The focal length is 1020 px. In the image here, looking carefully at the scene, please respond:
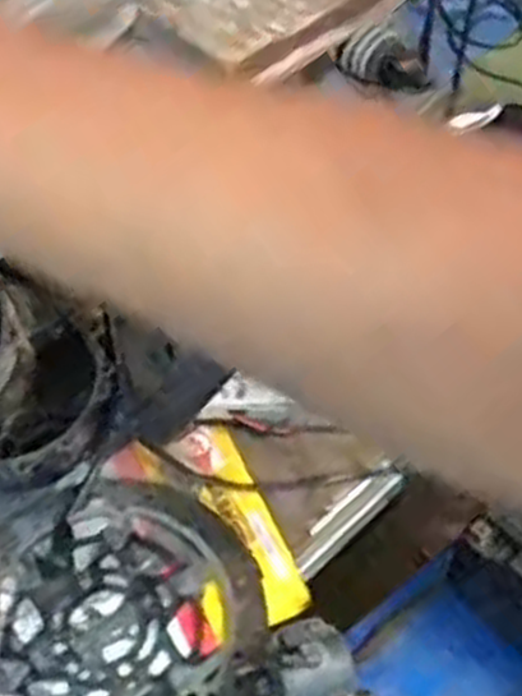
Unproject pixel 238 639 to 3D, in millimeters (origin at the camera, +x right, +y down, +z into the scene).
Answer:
(-18, 223, 813)

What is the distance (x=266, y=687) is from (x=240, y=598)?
0.300 feet

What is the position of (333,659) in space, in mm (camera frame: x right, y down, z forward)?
(52, 221, 754)

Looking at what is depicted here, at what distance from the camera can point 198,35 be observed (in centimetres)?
35.7

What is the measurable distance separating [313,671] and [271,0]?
1.697ft

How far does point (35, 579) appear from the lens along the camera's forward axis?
0.846 metres

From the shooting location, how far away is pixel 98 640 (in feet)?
2.682

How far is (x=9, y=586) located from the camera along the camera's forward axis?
2.762 feet

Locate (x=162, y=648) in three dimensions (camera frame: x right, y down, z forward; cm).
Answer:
(-7.7, 23.0, 81.3)

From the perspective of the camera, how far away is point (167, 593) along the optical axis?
836 millimetres

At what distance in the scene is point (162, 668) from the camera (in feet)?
2.638

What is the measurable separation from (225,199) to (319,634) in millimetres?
585

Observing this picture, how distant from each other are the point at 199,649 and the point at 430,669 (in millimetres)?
191

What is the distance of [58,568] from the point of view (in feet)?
2.794

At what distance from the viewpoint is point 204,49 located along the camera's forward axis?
1.161ft

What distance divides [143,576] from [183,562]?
0.116ft

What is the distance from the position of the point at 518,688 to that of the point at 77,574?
1.190 ft

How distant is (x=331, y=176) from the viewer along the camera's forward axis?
9.10 inches
